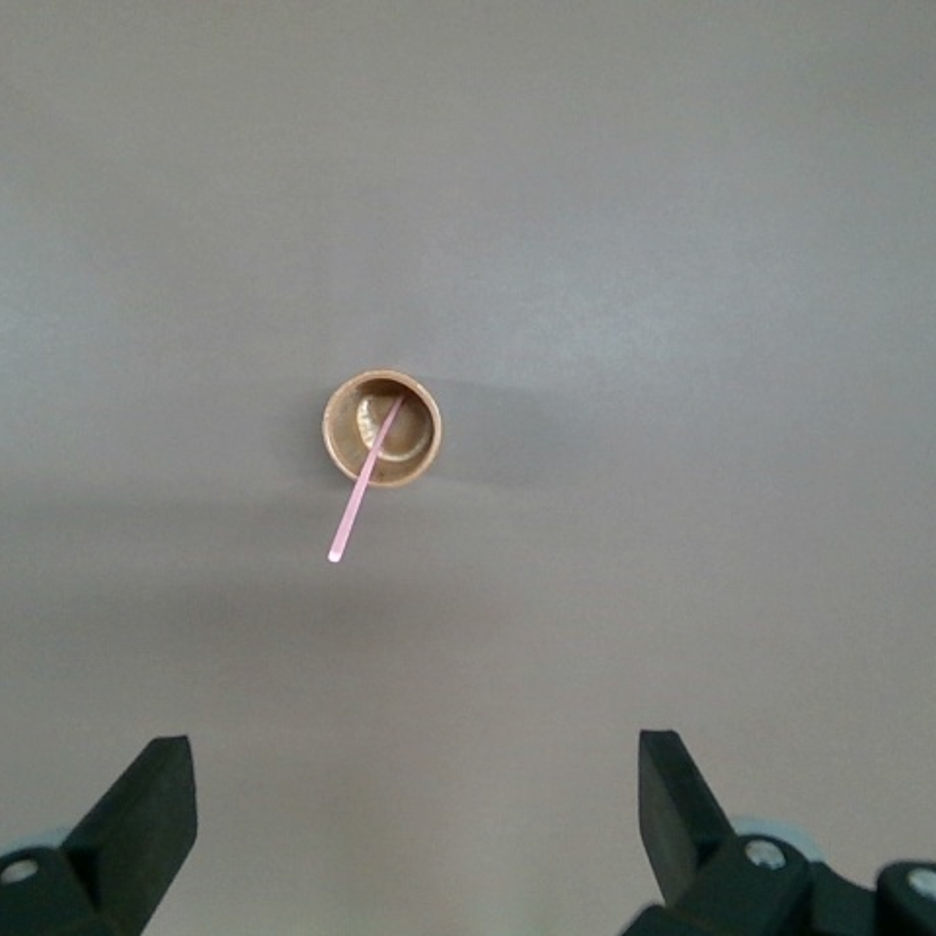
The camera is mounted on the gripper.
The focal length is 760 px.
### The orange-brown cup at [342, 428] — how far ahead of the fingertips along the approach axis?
around 16.1 in

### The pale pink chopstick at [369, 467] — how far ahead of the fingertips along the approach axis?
around 14.9 in

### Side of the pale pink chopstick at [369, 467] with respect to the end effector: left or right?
left

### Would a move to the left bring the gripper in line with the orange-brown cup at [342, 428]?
yep

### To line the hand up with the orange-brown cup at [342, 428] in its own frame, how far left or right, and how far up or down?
3.1 in to the left, 1.8 in up

